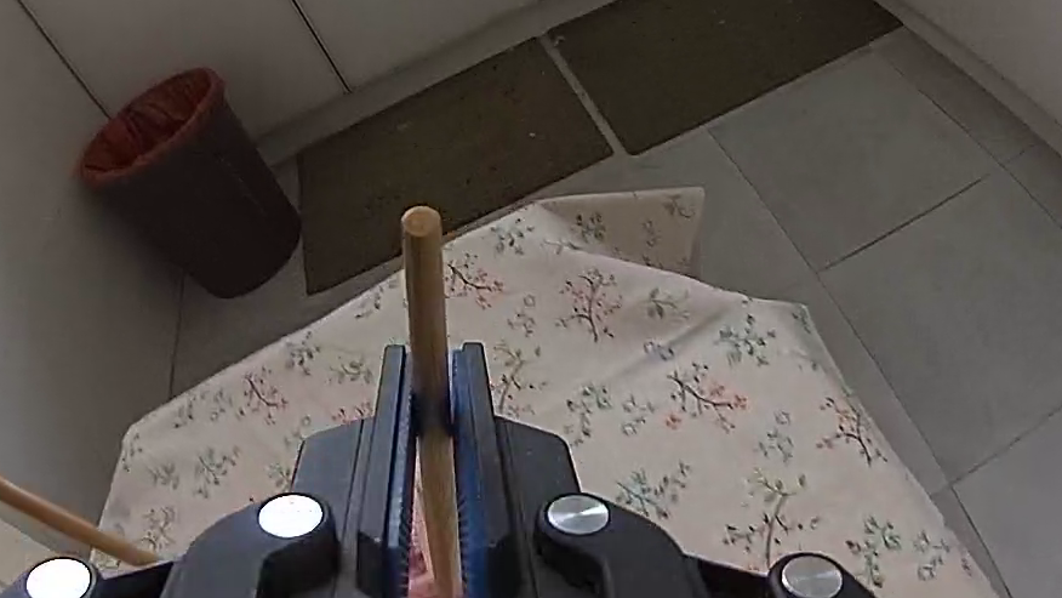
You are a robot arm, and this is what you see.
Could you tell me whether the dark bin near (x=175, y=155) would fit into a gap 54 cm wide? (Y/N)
Y
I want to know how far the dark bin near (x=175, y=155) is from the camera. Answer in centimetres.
99.4 cm
